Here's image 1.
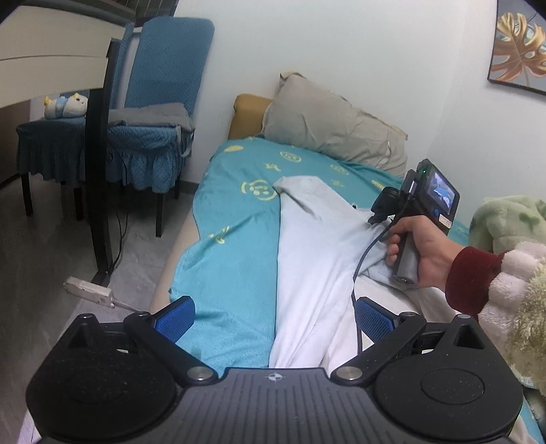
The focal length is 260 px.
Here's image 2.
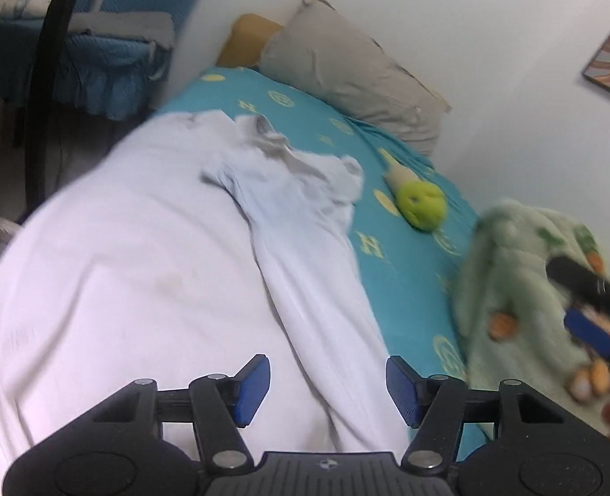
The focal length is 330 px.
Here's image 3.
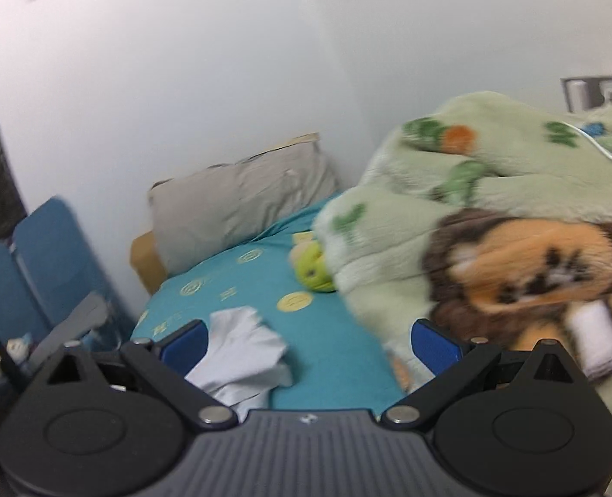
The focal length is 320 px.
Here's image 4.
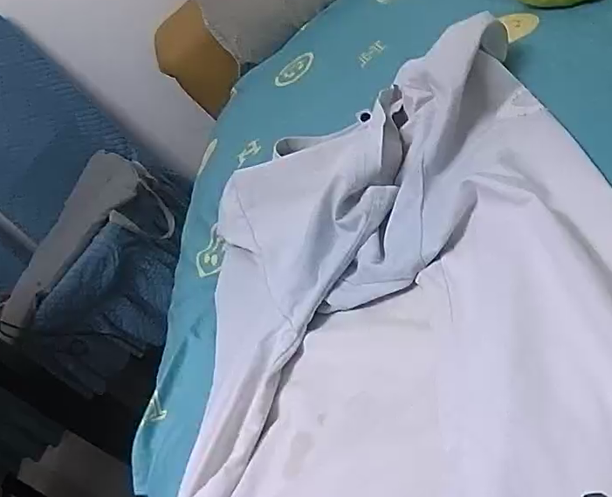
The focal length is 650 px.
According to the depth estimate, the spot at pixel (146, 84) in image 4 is 53.7 inches from the camera.
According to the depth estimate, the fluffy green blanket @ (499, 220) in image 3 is 7.1 inches from the camera.
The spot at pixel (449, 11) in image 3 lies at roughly 22.1 inches from the camera.
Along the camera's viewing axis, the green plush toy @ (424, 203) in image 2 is 26.7 inches out.
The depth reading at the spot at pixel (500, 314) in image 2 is 15.7 inches.
